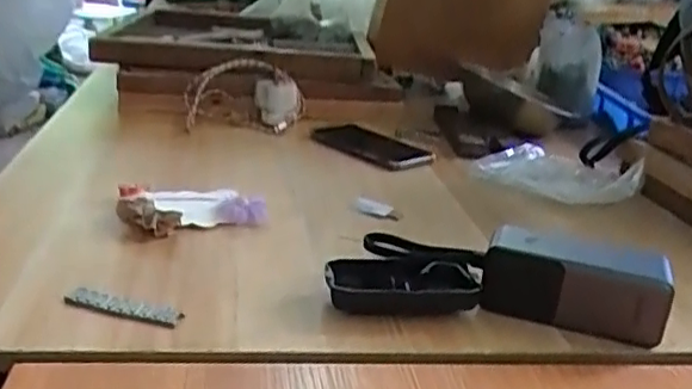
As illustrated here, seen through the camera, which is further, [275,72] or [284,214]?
[275,72]

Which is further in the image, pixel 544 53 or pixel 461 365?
pixel 544 53

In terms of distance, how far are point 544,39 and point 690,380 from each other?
77.8cm

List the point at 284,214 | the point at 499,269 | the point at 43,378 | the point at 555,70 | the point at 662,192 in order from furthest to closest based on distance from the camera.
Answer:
the point at 555,70, the point at 662,192, the point at 284,214, the point at 499,269, the point at 43,378

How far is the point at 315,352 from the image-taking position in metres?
0.475

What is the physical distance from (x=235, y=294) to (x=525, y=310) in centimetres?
22.0

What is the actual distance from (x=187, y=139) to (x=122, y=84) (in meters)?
0.146

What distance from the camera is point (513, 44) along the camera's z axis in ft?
4.367

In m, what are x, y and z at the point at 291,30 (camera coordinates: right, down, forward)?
(-0.090, -0.273, 1.207)

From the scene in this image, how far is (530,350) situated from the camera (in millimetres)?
499

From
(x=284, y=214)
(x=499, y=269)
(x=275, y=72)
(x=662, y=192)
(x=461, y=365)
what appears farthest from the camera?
(x=275, y=72)

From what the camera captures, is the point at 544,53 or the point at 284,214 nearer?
the point at 284,214

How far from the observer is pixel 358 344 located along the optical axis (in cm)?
49.2

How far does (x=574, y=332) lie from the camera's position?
20.65 inches

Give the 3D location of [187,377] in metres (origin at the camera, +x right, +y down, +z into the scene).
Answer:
(-0.096, 0.111, 0.439)

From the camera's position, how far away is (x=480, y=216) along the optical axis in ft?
2.576

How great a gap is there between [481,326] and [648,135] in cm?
44.3

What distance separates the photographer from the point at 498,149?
906 mm

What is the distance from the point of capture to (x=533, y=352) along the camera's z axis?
49.7 centimetres

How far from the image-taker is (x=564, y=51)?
1107mm

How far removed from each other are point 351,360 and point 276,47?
79.1cm

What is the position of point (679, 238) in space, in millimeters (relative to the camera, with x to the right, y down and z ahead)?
(339, 44, 736)

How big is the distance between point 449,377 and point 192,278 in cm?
21.4
